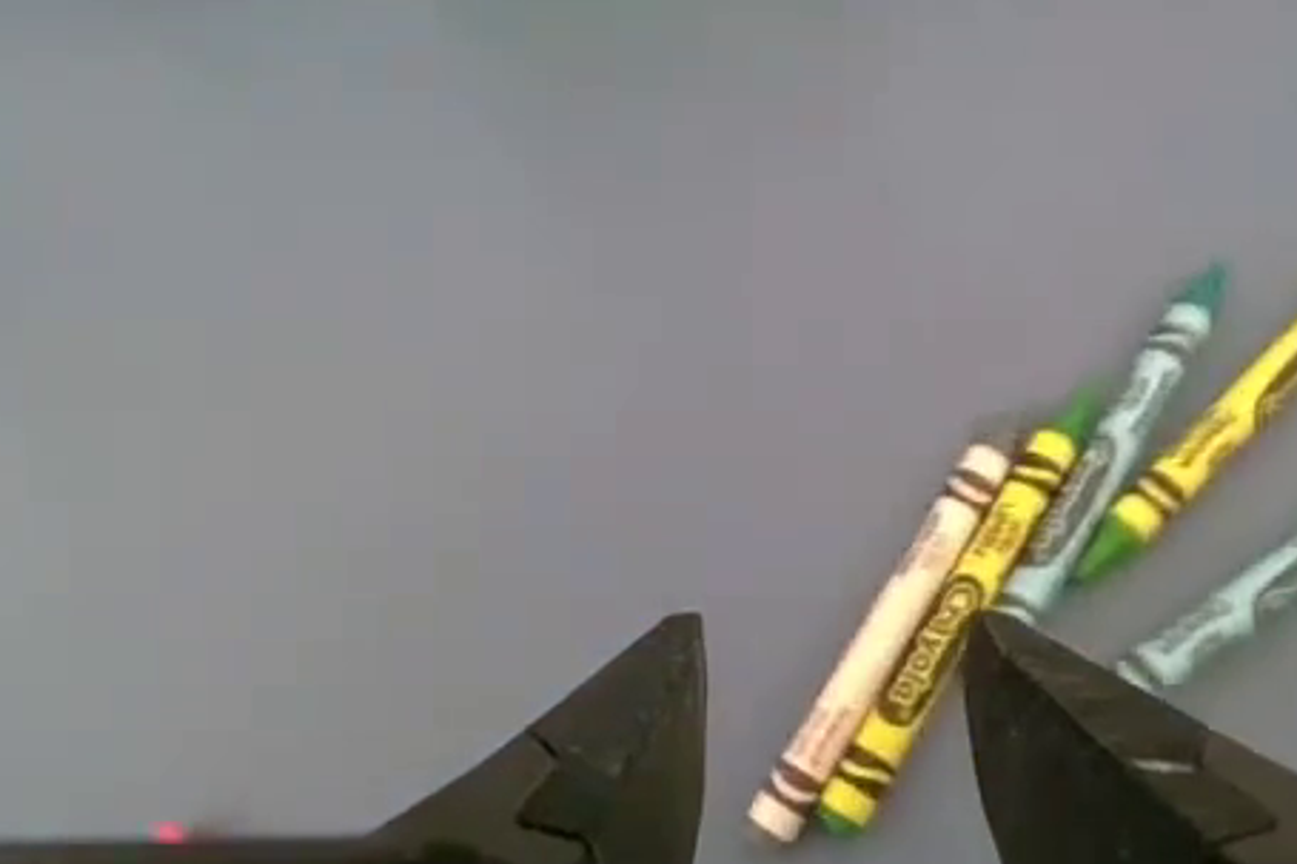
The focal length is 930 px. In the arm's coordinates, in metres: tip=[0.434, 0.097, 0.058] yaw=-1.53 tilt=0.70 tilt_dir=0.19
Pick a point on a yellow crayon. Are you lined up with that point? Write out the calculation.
Yellow crayon: pixel (870, 765)
Spot straight below the gripper: (851, 716)
Error right in the image ≈ 0.003 m
Error up in the image ≈ -0.008 m
Image right, in the arm's axes = (cos(yaw), sin(yaw)) = (cos(-1.53), sin(-1.53)) = (0.041, -0.999)
Image up, in the arm's axes = (-sin(yaw), cos(yaw)) = (0.999, 0.041)
Move = error right × image right + error up × image up = 0.003 × (0.041, -0.999) + (-0.008) × (0.999, 0.041) = (-0.008, -0.003) m
Target = tip + move = (0.434, 0.097) + (-0.008, -0.003) = (0.426, 0.094) m
Distance to move = √((-0.008)² + (-0.003)²) = 0.009 m
Lined up (within 0.02 m)? 0.009 < 0.02, so yes
